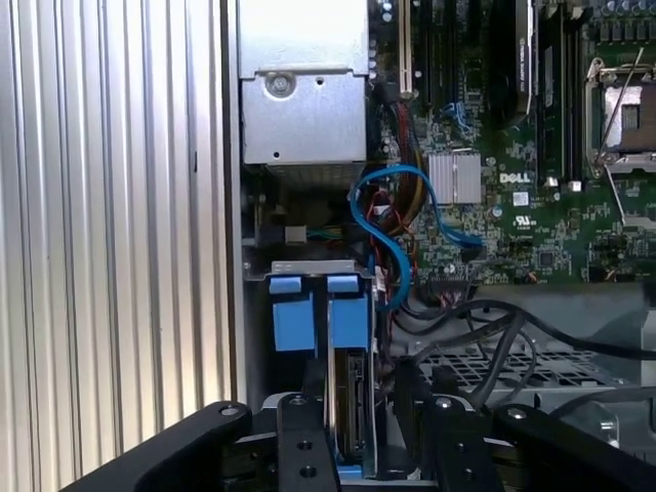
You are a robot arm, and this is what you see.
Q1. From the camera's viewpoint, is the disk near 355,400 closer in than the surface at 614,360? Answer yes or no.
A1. Yes.

